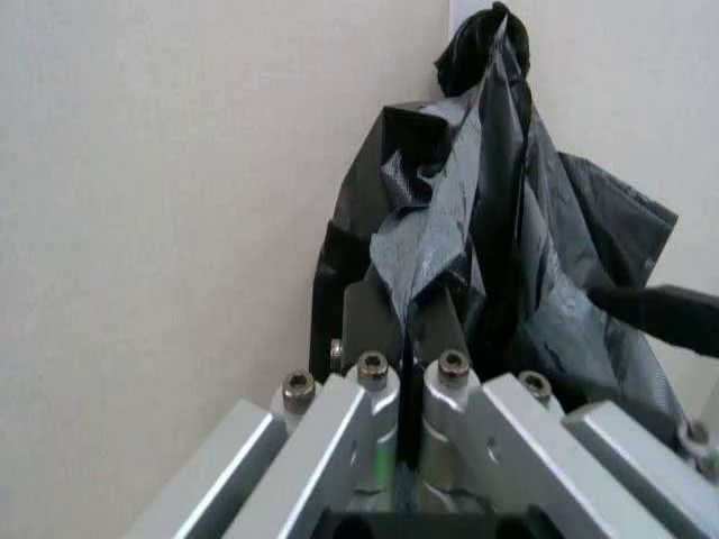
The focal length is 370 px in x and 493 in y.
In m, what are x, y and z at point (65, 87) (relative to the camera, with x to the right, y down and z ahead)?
(-0.196, -0.093, 0.239)

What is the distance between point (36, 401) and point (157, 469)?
4.02 inches

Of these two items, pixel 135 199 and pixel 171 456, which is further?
pixel 171 456

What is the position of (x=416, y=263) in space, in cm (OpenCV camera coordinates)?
(1.7, -0.2, 11.1)

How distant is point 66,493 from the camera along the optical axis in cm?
30.7

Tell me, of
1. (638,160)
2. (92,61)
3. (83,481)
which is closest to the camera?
(92,61)

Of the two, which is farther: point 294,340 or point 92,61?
point 294,340

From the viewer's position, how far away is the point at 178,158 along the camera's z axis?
10.66 inches

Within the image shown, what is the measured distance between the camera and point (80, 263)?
10.53 inches

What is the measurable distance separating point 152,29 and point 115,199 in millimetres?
94

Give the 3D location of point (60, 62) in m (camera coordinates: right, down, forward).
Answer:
(-0.196, -0.103, 0.235)

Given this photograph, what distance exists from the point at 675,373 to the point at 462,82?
1.645 ft

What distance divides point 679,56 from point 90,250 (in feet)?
1.884

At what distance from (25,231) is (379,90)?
272mm

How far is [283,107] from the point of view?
0.931 feet

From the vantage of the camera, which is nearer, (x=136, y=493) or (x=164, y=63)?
(x=164, y=63)

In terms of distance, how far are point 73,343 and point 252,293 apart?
0.137 meters

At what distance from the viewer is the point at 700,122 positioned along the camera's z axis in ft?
1.375

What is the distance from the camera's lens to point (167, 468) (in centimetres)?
33.0

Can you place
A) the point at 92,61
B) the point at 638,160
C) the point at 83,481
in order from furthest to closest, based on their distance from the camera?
the point at 638,160, the point at 83,481, the point at 92,61

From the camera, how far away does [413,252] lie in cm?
11.3

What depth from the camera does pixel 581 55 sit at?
0.350 metres

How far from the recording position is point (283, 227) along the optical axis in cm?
30.7
